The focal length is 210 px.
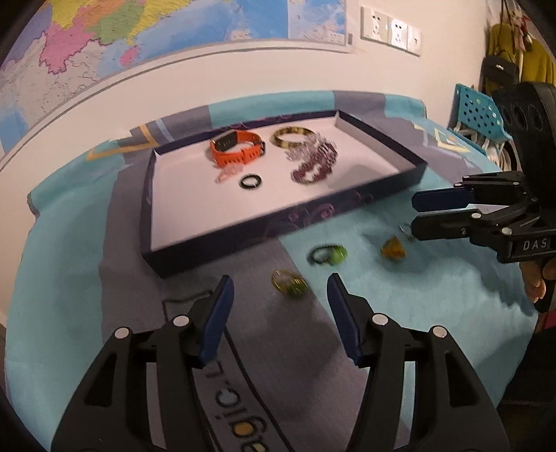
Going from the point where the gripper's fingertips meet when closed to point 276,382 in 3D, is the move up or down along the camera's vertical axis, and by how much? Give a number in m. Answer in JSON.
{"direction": "down", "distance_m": 0.055}

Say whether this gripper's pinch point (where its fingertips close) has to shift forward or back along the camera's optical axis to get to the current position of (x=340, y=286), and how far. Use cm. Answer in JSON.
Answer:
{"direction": "back", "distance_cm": 3.0}

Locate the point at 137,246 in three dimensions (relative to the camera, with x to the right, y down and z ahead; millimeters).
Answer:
(-129, 20, 163)

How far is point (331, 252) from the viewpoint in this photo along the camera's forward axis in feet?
0.517

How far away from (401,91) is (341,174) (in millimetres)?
468

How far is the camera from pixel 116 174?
257 millimetres

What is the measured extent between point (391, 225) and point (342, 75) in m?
0.376

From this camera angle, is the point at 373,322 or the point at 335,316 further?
the point at 335,316

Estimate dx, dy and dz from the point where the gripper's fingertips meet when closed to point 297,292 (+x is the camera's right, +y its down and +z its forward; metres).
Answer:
(0.012, 0.009, 0.004)

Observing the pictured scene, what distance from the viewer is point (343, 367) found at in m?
0.102

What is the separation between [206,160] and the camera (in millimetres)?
253

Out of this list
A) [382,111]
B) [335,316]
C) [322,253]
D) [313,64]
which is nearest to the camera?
[335,316]

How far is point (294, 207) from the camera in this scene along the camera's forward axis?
152 millimetres

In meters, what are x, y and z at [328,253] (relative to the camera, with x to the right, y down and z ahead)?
(0.038, 0.022, 0.159)

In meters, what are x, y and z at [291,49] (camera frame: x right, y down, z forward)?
(0.021, -0.323, 0.295)

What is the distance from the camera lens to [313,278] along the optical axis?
0.479 ft

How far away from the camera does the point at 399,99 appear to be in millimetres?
442

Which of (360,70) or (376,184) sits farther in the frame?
(360,70)

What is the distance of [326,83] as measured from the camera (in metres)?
0.368

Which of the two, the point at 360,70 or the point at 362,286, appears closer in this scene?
the point at 362,286

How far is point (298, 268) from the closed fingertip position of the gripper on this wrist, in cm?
2.6

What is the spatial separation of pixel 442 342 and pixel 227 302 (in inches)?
3.98

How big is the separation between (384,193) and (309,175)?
0.083 m

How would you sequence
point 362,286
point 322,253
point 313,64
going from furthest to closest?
point 313,64, point 322,253, point 362,286

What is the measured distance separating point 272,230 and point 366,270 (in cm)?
7.7

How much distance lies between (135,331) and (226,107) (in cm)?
34.4

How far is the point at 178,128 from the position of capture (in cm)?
30.1
